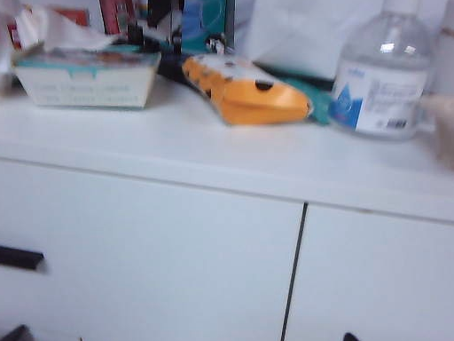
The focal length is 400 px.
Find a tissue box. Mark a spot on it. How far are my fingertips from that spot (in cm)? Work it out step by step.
Where the fingertips would meet: pixel (184, 337), depth ≈ 9.6 cm
Tissue box: pixel (112, 76), depth ≈ 38.7 cm
Forward = object depth - fingertip depth = 38.7 - 9.6 = 29.1 cm
Right of the fingertips ≈ -9.7 cm
Down from the fingertips ≈ -13.6 cm
Distance = sqrt(forward^2 + right^2 + down^2) = sqrt(29.1^2 + (-9.7)^2 + (-13.6)^2) = 33.6 cm
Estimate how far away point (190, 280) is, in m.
0.357
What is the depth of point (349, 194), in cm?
29.7
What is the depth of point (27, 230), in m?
0.363
